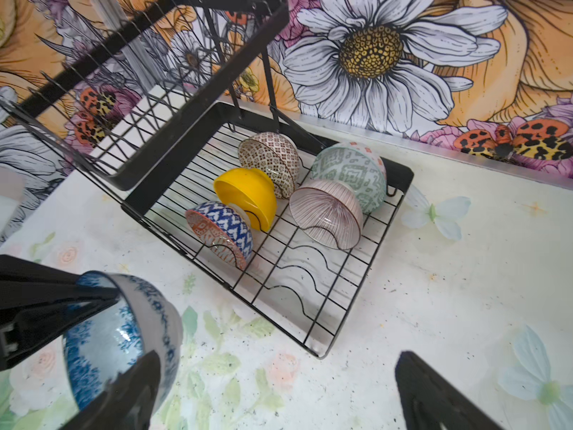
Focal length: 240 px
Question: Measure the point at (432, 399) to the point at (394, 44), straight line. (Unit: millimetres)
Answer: ~455mm

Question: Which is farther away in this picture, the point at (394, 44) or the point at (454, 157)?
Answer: The point at (454, 157)

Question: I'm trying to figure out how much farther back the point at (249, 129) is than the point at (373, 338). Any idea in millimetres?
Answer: ~206mm

